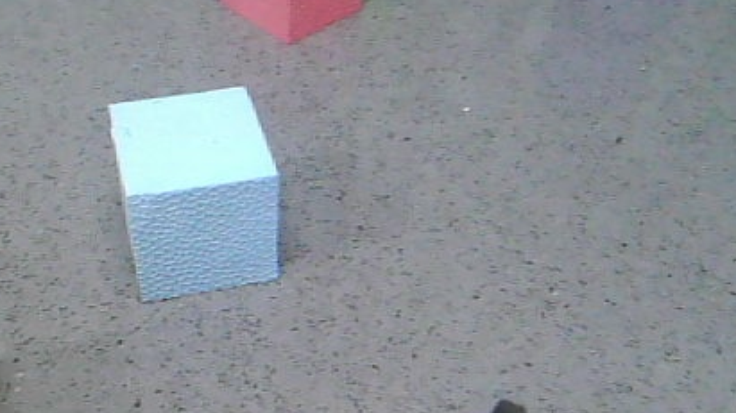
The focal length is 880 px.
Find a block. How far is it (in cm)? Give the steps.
Location: (197, 165)
Opposite edges: (184, 95), (218, 289)
Apparent size = √((218 - 184)² + (289 - 95)²) = 197 px
True size ≈ 8.2 cm
Distance from the camera = focal length × true size / apparent size = 880 × 8.2 / 197 = 36.6 cm
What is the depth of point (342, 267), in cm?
38.9
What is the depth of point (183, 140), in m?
0.354
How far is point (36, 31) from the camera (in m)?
0.513
